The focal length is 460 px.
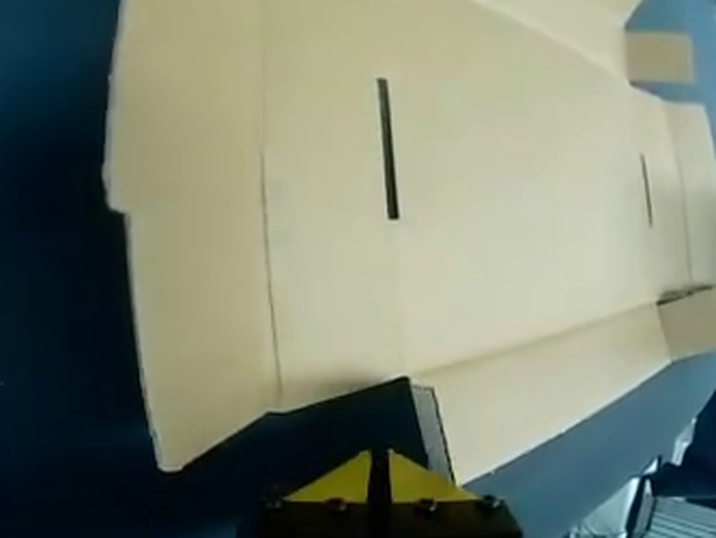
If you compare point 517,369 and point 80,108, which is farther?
point 517,369

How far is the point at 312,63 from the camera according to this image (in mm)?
118

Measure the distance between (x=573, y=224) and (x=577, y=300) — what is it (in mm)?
34

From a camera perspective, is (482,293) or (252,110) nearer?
(252,110)

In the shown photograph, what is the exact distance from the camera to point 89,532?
0.083 metres

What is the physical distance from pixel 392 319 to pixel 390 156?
4.9cm

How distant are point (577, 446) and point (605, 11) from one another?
258 millimetres

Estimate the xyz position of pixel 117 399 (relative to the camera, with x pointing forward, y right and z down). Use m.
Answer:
(0.091, -0.056, 0.029)

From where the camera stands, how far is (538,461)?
0.573 feet

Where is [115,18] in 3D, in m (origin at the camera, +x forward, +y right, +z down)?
(0.088, -0.061, -0.063)

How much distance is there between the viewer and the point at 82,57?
8.5 cm

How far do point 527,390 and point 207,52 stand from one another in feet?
0.519

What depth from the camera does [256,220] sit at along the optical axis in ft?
0.358

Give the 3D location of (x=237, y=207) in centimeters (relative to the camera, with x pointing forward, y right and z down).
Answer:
(10.6, -2.9, -1.5)

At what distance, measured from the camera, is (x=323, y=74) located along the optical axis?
121mm

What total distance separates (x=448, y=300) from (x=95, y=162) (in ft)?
0.365

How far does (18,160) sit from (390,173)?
0.334 ft

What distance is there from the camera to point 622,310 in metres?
0.216

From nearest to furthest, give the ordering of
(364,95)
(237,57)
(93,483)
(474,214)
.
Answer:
(93,483) < (237,57) < (364,95) < (474,214)

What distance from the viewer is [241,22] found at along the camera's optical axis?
0.347 feet

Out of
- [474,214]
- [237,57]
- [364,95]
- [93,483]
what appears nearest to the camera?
[93,483]

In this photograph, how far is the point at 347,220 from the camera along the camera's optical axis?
0.410 feet

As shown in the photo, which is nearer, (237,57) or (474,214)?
(237,57)
